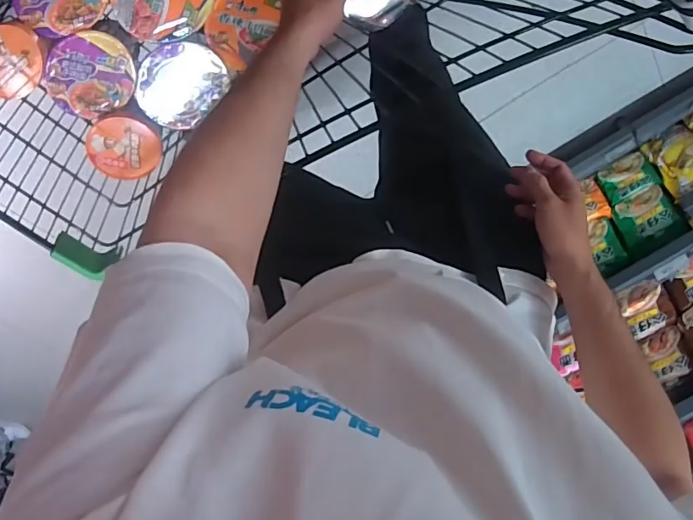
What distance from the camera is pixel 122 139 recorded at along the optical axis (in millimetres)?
674

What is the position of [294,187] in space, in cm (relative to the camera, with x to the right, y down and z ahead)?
(-8.0, -11.3, 81.1)

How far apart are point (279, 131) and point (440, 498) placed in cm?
32.9

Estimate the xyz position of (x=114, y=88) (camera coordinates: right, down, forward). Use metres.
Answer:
(-0.307, -0.238, 0.633)

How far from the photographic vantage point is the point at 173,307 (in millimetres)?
286

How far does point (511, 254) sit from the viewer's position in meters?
0.57

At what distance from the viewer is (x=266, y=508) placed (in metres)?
0.20

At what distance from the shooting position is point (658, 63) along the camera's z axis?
1263 mm

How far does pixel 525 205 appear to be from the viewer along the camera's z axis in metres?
0.60

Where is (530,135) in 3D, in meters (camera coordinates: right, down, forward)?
(0.513, -0.351, 1.371)

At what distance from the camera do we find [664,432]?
395 millimetres

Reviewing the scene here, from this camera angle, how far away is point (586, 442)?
0.27 m

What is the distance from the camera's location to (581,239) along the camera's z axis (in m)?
0.51
